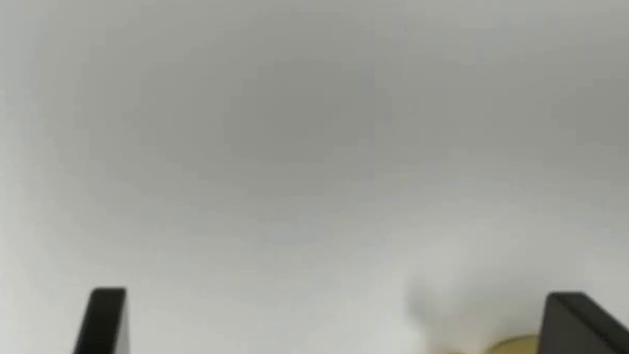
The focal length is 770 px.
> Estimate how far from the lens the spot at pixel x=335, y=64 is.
44.0 cm
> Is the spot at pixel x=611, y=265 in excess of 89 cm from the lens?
No
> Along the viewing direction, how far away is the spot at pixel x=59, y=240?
47.0 cm
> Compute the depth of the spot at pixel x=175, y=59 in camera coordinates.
43.7 cm
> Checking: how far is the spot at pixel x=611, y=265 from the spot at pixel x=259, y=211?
20.8 cm
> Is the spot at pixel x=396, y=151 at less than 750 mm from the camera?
Yes
